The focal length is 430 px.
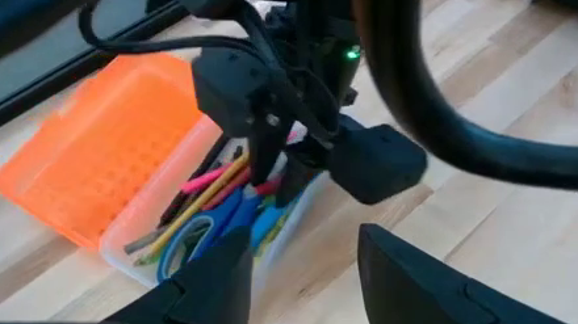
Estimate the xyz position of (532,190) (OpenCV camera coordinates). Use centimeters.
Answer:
(20.0, 2.4, 35.8)

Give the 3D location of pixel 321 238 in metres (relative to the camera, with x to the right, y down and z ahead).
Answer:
(0.026, 0.064, 0.355)

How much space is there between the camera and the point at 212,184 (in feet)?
1.192

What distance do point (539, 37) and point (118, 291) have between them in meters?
0.490

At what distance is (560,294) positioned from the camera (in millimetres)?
306

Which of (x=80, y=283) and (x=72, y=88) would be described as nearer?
(x=80, y=283)

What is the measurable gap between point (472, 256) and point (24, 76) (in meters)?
0.539

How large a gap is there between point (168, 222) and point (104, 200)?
0.270 ft

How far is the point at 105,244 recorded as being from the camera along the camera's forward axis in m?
0.367

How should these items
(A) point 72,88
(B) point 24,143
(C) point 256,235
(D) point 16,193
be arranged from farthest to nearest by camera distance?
1. (A) point 72,88
2. (B) point 24,143
3. (D) point 16,193
4. (C) point 256,235

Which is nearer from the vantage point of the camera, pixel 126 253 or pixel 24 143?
pixel 126 253

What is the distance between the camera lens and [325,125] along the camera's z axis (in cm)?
25.6

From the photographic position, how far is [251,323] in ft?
1.045

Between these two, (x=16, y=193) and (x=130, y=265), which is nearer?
(x=130, y=265)

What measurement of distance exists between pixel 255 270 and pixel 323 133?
146 mm

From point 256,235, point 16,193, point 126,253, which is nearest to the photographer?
point 256,235

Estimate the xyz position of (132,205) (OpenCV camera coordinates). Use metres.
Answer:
(-0.145, 0.040, 0.384)

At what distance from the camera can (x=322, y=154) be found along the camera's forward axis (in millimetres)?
278

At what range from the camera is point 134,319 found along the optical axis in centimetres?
6.0

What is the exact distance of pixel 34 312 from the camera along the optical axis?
0.343 metres

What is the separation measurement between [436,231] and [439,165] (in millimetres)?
65

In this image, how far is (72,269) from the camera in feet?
1.192

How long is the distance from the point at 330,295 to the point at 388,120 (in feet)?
0.607
